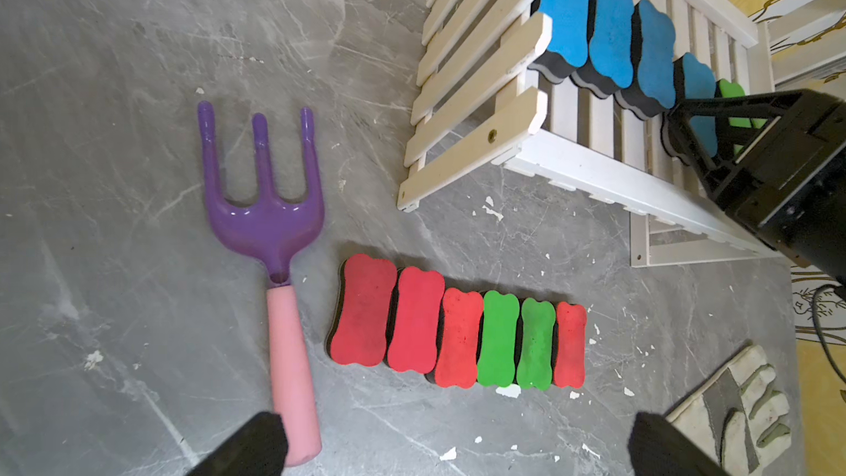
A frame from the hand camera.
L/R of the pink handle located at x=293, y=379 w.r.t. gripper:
Left.
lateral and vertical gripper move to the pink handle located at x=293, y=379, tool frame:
Left 99 mm, down 98 mm.
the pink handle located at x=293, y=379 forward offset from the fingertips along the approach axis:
104 mm.
